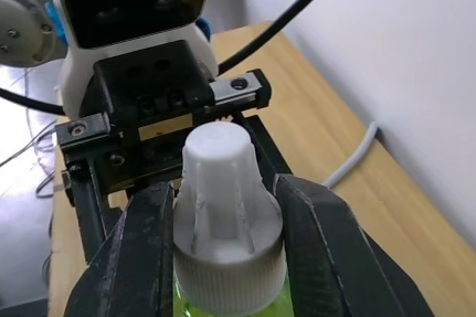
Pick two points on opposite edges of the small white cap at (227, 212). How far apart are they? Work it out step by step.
Physical span ≈ 4.4 cm
Edge pixels: (225, 121), (231, 316)
Span in the image = √((231 − 225)² + (316 − 121)²) = 195 px
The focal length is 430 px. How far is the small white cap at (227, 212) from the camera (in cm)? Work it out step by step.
Depth = focal length × physical span ÷ span in the image = 430 × 4.4 ÷ 195 = 9.7 cm
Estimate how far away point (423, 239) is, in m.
0.31
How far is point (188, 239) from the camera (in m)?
0.09
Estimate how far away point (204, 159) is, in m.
0.09
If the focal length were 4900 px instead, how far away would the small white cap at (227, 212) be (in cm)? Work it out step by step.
Depth = focal length × physical span ÷ span in the image = 4900 × 4.4 ÷ 195 = 110.6 cm
